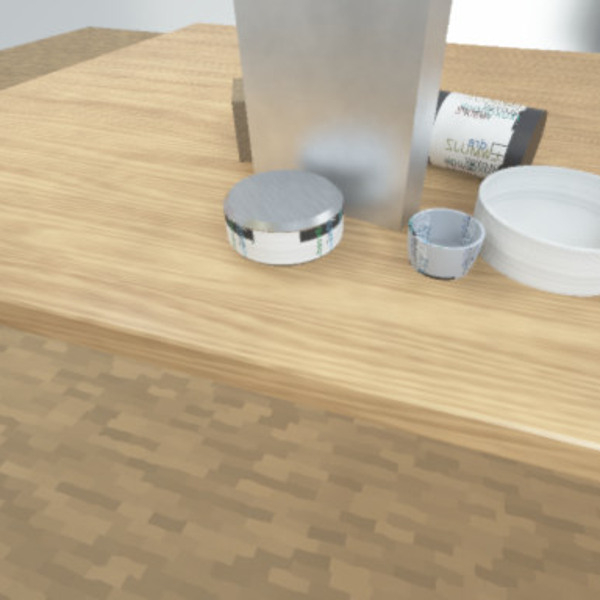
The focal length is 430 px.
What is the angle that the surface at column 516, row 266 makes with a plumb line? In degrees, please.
2
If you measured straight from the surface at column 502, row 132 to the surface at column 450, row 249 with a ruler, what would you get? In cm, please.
15.0
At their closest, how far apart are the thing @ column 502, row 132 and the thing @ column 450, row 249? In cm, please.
9.4
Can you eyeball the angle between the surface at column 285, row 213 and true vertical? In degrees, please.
90
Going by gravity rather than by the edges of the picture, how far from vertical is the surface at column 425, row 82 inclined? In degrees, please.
1
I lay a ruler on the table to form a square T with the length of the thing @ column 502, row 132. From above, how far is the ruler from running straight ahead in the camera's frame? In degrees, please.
37
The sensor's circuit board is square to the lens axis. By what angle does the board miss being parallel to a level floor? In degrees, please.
48
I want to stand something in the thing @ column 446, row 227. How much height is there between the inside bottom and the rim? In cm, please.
2.2
